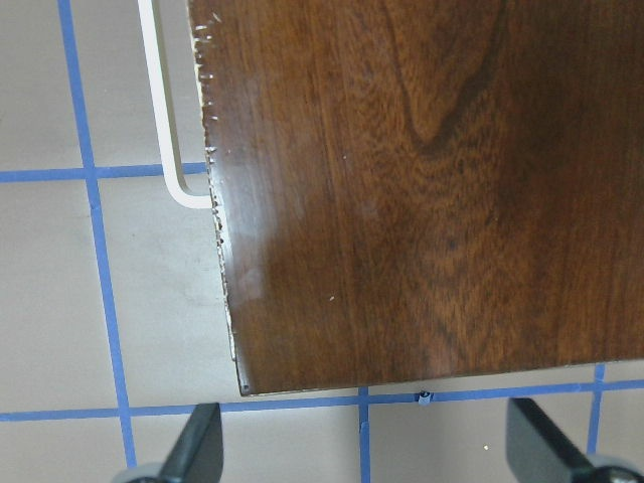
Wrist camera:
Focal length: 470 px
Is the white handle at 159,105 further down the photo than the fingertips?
No.
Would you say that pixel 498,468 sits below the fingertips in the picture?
Yes.
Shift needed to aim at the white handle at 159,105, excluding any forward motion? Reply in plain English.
10.8 centimetres to the left and 12.4 centimetres up to line up with the white handle at 159,105.
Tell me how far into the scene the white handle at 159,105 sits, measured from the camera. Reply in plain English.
The white handle at 159,105 sits about 26.7 centimetres away.
